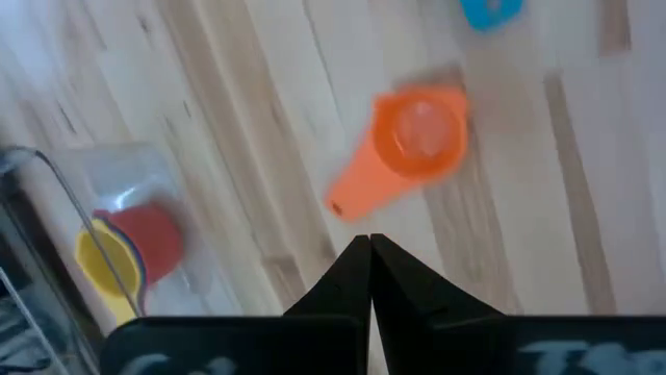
Can you tell how far the point at column 15, row 253 is from the camera? Answer in inches. Answer: roughly 17.0 in
Let me know the depth of the point at column 13, row 101. Answer in inches. Answer: roughly 15.0 in
What's the as-the-crow-flies distance from the point at column 292, row 59 to the point at column 410, row 132? Answer in inches. Answer: roughly 4.1 in
Pick the nearer of the point at column 410, row 132 and the point at column 292, row 214. Answer: the point at column 410, row 132
In this picture, how far from the camera is the point at column 292, row 59? Answer in inches. Answer: roughly 9.9 in
From this vantage point, how far off is the point at column 359, row 134? Answer in inches. Answer: roughly 10.0 in
Distance of the point at column 312, row 124 from the lens? Answer in inches. Answer: roughly 10.4 in
